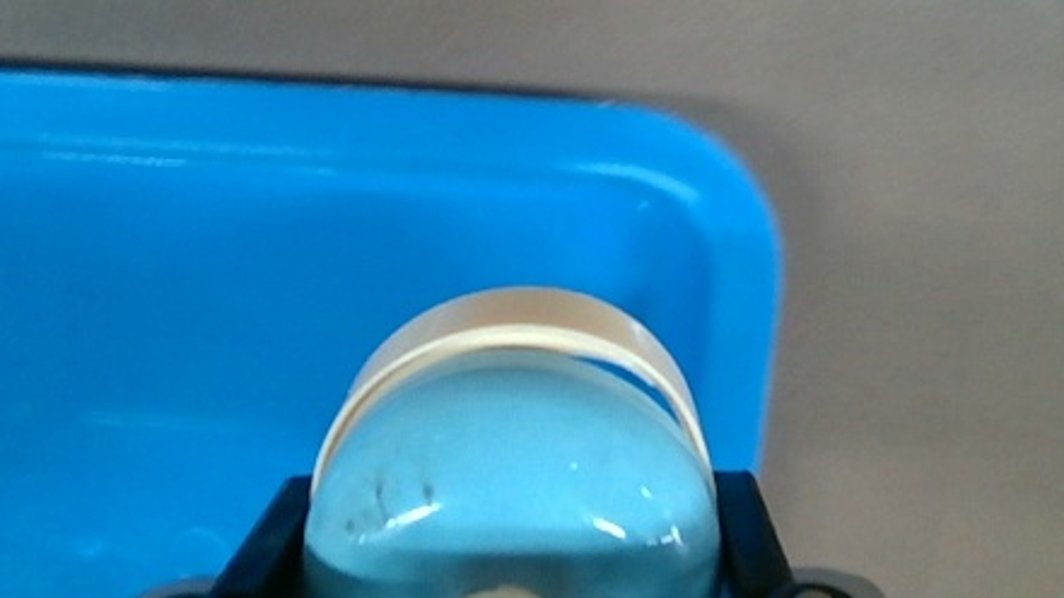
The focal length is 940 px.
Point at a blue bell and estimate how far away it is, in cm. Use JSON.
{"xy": [515, 543], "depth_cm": 11.5}
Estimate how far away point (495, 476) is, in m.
0.118
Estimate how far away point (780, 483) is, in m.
0.244
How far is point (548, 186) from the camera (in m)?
0.221
